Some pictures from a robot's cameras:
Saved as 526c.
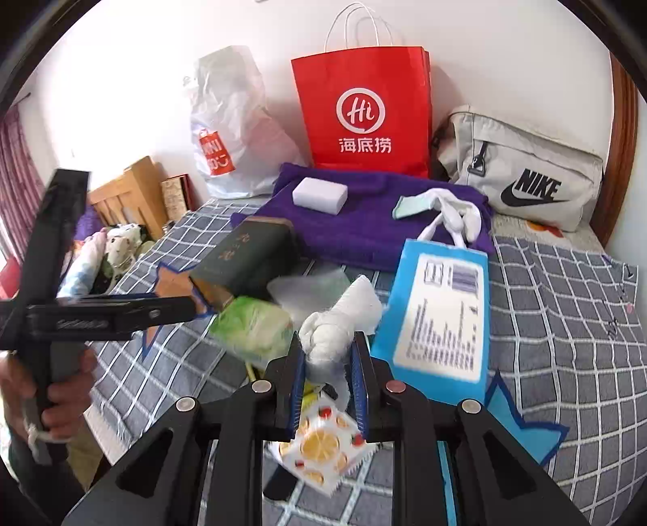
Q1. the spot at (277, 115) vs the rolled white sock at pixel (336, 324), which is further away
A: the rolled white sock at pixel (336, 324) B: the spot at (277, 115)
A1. B

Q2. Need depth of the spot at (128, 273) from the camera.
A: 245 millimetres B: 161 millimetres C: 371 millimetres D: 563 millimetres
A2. C

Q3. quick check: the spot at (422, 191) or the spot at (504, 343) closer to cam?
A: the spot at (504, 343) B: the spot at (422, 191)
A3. A

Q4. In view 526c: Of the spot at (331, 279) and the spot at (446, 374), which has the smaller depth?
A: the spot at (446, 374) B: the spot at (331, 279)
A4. A

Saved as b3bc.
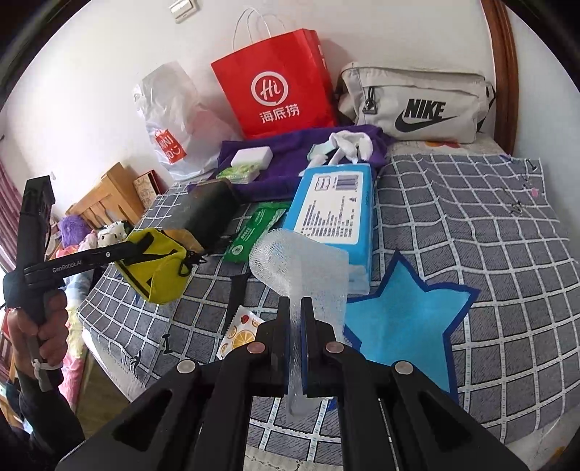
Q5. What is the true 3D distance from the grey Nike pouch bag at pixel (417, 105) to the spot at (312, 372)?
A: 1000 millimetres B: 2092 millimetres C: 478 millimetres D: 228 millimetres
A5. C

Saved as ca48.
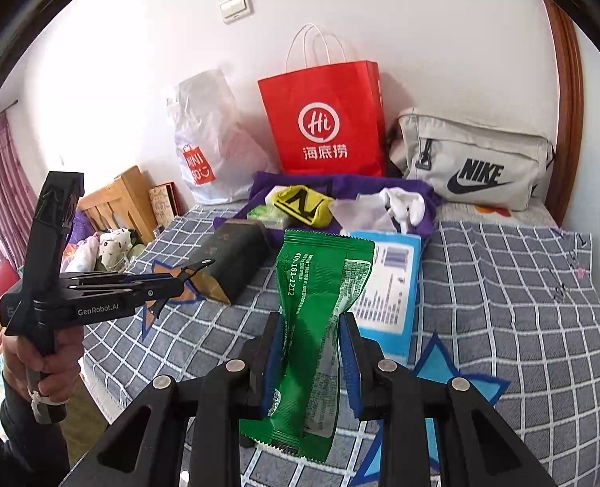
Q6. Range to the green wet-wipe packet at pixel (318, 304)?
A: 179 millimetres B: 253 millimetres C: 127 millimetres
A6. C

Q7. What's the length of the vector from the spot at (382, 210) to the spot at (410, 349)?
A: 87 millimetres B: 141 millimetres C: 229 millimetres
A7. C

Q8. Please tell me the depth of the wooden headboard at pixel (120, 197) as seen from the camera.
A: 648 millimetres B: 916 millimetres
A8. B

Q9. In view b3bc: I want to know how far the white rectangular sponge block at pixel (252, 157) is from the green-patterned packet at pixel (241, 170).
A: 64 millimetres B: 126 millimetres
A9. A

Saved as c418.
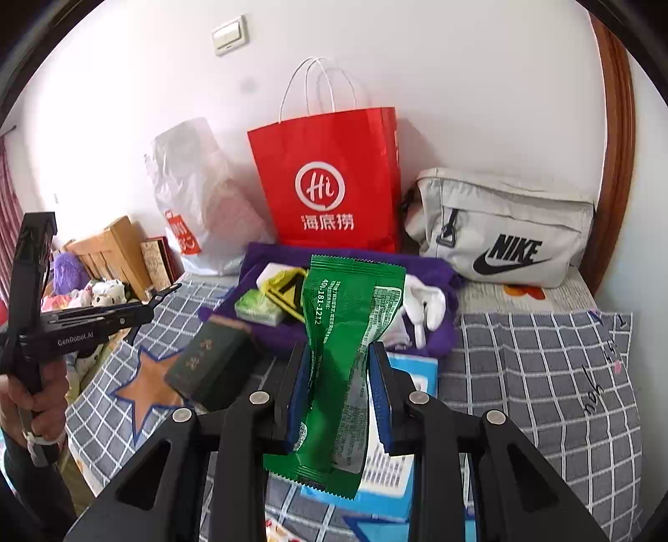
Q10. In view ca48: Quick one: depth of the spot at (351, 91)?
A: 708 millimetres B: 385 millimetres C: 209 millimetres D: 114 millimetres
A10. B

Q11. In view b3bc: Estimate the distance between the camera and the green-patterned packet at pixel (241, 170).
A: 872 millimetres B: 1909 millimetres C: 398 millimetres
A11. C

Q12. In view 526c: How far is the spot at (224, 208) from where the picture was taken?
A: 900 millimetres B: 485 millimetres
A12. B

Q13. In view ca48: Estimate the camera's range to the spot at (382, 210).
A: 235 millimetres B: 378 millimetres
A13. B

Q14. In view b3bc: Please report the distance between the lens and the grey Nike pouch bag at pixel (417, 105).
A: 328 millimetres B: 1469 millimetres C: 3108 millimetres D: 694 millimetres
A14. A

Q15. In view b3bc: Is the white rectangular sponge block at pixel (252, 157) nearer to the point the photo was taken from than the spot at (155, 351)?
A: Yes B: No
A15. B

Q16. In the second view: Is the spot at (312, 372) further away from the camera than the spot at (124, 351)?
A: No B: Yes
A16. A

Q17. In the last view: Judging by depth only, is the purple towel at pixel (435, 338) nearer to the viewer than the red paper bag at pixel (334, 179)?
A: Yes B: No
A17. A

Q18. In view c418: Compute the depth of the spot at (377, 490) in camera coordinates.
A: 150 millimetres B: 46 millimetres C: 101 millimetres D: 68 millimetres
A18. A

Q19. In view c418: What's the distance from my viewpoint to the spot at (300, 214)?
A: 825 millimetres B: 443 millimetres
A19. B

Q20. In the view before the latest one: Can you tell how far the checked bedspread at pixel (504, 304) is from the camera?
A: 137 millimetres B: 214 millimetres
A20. B

